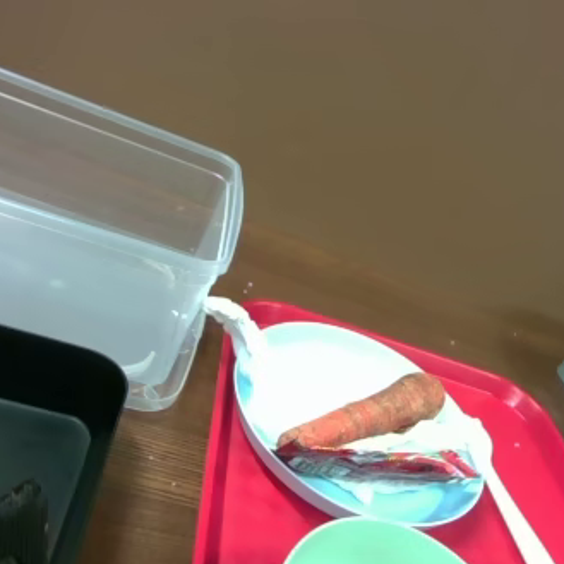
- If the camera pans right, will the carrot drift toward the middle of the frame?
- yes
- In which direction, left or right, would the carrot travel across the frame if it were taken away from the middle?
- right
